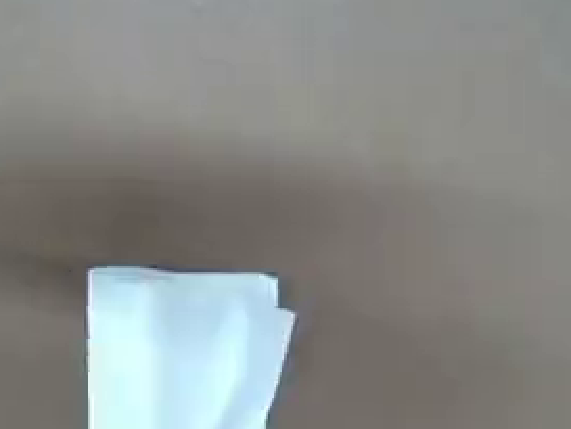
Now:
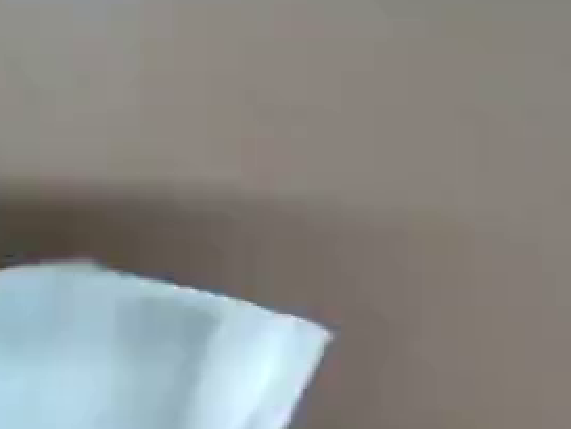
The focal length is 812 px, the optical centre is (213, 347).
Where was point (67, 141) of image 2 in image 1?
[240, 167]
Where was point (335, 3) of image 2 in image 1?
[462, 87]
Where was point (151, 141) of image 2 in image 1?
[302, 175]
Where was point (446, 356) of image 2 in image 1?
[507, 373]
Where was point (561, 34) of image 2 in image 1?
out of view
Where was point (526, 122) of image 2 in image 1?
out of view
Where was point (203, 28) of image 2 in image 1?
[355, 95]
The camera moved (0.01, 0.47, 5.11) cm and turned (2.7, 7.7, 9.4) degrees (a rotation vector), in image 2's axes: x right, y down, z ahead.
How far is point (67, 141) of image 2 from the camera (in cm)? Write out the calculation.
In image 1: (240, 167)
Lens distortion: small
Without the rotation = (240, 167) rotated by (-2.7, -7.7, -9.4) degrees = (105, 213)
Disparity in y = 213 − 141 = 72 px
Pixels from centre = 213 − 347 = -134 px
Depth = (focal length × move down − pixels from centre × move ahead) / disparity = (812 × 0.47 − (-134) × 5.11) / 72 = (381.64 − (-684.74)) / 72 = 1066.38 / 72 = 14.8 cm
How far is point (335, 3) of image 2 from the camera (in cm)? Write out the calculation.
In image 1: (462, 87)
Lens distortion: small
Without the rotation = (462, 87) rotated by (-2.7, -7.7, -9.4) degrees = (304, 108)
Disparity in y = 108 − 3 = 105 px
Pixels from centre = 108 − 347 = -239 px
Depth = (focal length × move down − pixels from centre × move ahead) / disparity = (812 × 0.47 − (-239) × 5.11) / 105 = (381.64 − (-1221.29)) / 105 = 1602.93 / 105 = 15.3 cm
